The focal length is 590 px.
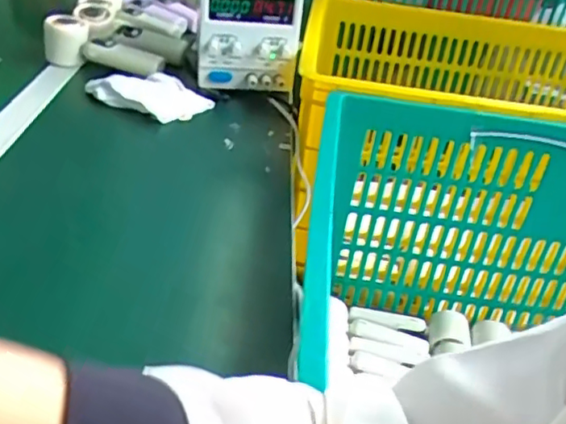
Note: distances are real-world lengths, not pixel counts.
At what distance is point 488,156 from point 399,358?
0.275 meters

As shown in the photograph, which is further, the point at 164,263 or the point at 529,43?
the point at 529,43

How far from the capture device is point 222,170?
64.0cm

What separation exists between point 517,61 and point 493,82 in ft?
0.190

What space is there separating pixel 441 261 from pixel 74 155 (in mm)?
489

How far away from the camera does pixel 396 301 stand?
33.74 inches

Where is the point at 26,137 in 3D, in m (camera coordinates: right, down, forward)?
(-0.282, -0.082, 0.646)

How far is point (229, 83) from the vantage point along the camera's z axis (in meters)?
0.787

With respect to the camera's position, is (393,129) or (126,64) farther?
(126,64)

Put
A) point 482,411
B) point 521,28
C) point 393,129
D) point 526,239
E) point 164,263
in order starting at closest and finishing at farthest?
point 482,411 < point 164,263 < point 393,129 < point 526,239 < point 521,28

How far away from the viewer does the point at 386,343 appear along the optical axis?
0.769 meters

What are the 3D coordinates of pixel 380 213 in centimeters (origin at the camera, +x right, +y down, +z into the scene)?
(12.5, 0.2, 75.5)

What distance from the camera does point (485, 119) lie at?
0.676 meters

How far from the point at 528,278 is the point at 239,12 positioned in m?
0.517

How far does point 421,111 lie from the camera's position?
0.677 meters

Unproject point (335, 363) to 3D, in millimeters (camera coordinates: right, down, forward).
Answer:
(64, 187, 723)

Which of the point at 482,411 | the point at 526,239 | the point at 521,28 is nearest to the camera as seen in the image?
the point at 482,411

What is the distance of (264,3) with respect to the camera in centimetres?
74.2

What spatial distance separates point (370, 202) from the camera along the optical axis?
2.529 feet

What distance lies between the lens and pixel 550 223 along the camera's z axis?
2.427 ft

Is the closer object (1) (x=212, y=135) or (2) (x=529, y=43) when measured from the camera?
(1) (x=212, y=135)

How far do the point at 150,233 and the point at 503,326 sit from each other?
1.647 feet

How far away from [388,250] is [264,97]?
0.265 metres
